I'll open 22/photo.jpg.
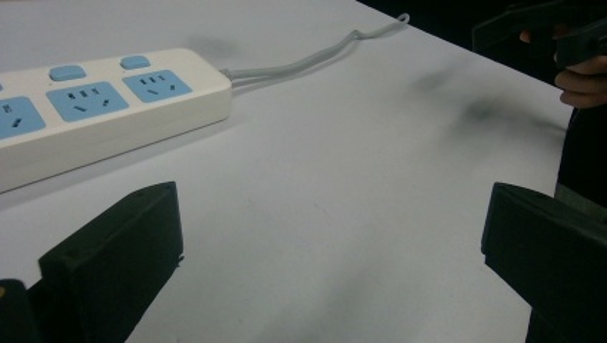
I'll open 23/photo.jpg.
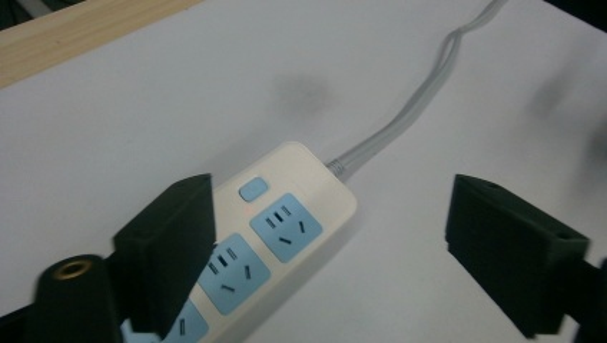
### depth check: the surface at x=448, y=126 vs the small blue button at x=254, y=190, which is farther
the surface at x=448, y=126

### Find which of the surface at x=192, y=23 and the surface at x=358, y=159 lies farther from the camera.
the surface at x=192, y=23

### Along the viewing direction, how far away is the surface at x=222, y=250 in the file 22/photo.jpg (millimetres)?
about 165mm

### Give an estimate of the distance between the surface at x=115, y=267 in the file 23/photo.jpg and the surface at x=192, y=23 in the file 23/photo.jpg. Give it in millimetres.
about 307mm

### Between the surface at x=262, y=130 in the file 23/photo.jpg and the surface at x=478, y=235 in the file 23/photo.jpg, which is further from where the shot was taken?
the surface at x=262, y=130 in the file 23/photo.jpg

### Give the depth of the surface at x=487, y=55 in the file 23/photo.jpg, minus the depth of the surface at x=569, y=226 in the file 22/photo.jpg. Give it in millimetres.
289mm

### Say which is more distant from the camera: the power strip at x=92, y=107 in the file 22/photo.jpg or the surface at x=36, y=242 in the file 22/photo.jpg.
the power strip at x=92, y=107 in the file 22/photo.jpg

